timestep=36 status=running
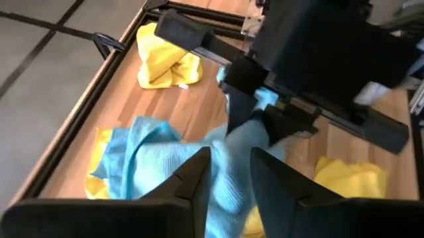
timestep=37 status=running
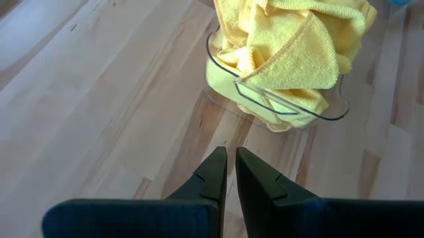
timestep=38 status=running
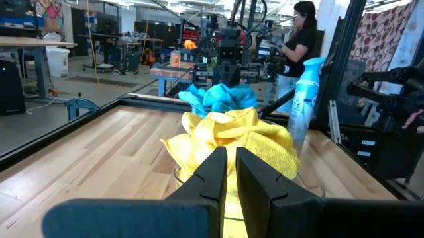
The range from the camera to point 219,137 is 279 mm.
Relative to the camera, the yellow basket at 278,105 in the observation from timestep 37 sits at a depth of 217 mm.
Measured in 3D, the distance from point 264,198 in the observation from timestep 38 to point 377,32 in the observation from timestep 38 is 3797 mm.
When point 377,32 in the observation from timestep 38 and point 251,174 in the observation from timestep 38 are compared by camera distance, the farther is point 377,32 in the observation from timestep 38.
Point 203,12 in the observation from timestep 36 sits 629 mm from the camera.
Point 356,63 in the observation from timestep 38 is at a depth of 3014 mm.
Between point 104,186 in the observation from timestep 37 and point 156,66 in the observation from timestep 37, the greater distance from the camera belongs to point 156,66 in the observation from timestep 37.
